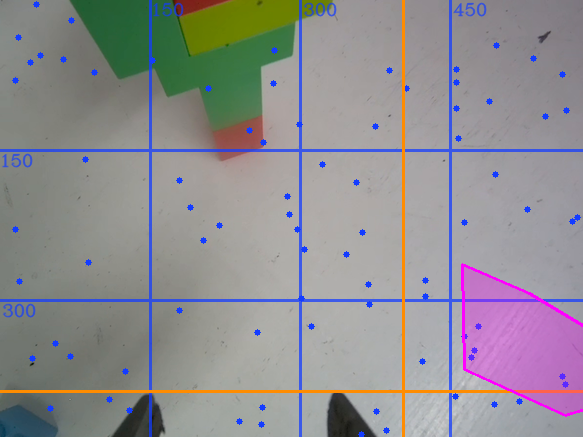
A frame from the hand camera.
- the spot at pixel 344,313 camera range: 21.3 cm
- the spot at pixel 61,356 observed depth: 19.2 cm
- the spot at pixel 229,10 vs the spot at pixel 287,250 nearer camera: The spot at pixel 229,10
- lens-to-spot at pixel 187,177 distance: 22.6 cm
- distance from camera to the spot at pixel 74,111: 23.1 cm
